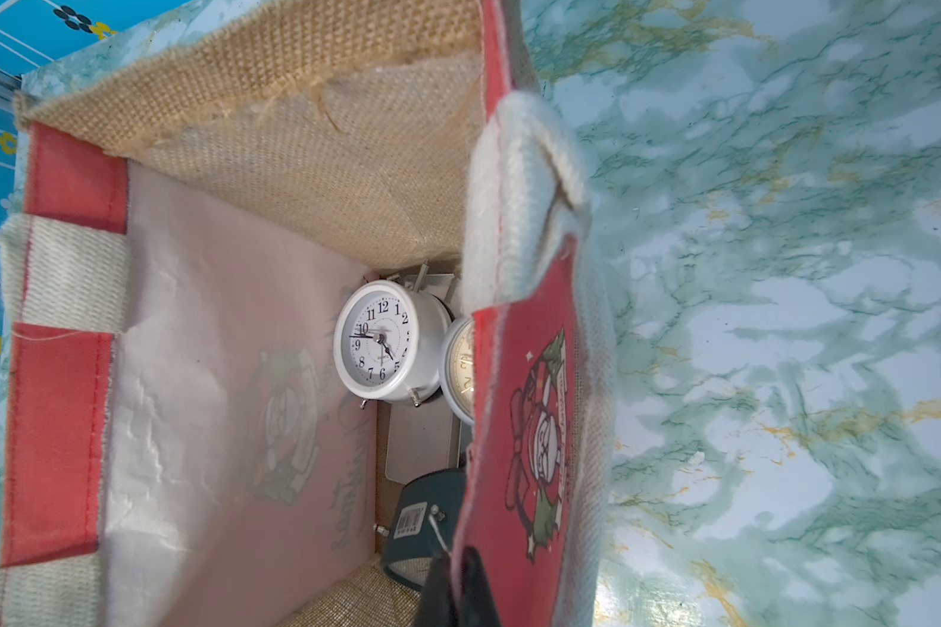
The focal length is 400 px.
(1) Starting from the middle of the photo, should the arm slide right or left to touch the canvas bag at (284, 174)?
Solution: left
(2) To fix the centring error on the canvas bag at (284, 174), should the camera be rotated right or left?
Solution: left
